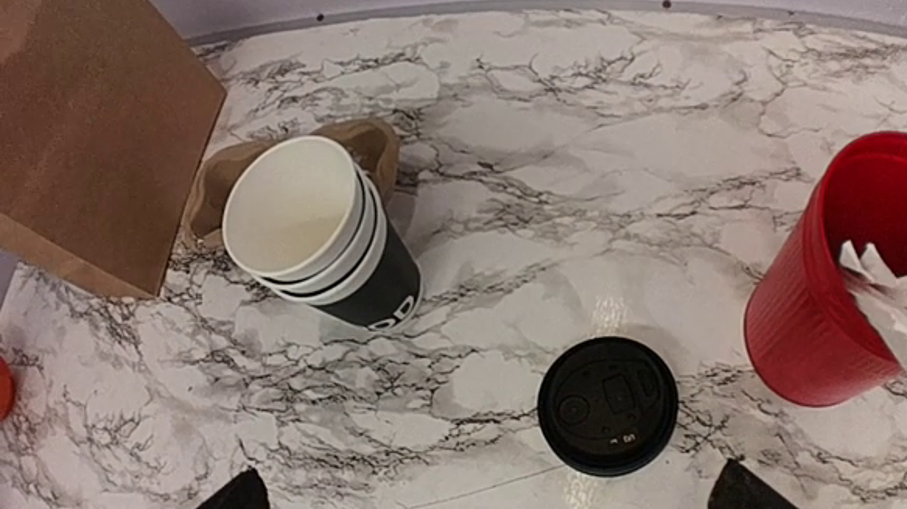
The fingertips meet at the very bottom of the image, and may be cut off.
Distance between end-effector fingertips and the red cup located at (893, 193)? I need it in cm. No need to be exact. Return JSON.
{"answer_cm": 27}
